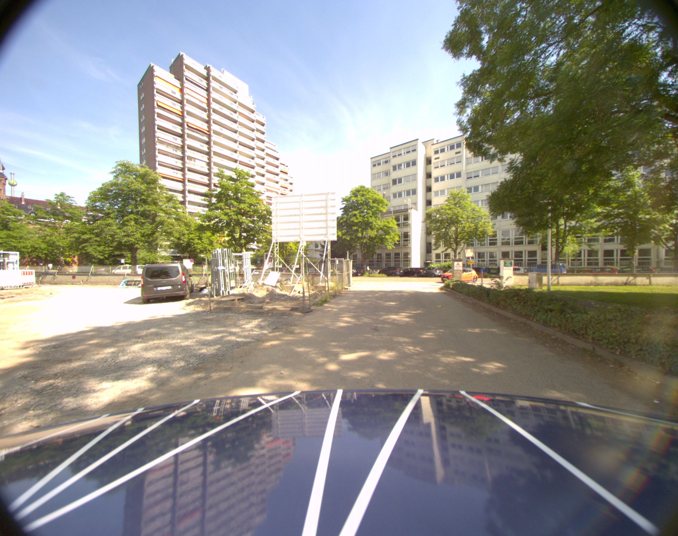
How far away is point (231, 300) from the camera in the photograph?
10723 mm

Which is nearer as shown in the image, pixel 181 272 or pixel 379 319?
pixel 379 319

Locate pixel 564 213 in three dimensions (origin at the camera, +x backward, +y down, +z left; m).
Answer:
(-10.19, -2.43, -9.60)

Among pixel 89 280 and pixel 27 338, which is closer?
pixel 27 338

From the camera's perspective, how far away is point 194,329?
22.7 ft

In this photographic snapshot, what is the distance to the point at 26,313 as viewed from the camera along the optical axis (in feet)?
30.5

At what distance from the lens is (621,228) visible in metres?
17.3

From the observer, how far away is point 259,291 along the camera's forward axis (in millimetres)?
12878

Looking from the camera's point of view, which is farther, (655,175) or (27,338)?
(655,175)

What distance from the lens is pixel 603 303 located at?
28.7 ft

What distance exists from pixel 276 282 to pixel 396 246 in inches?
1315

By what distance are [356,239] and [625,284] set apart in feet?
83.1

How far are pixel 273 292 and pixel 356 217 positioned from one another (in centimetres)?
2412

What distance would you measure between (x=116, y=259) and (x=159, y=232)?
141 feet

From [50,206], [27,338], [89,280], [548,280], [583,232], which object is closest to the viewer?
[27,338]

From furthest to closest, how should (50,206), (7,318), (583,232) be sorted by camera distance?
(583,232) → (50,206) → (7,318)

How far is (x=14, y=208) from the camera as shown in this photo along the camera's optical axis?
100.0 feet

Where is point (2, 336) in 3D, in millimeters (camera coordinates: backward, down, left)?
(-6302, 1745, 8951)

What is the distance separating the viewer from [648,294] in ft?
36.7

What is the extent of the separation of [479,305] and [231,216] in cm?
2078

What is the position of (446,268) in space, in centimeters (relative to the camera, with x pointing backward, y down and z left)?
(-4008, -34, -1796)

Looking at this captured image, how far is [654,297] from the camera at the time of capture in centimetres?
999

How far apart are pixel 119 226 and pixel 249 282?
17615 millimetres
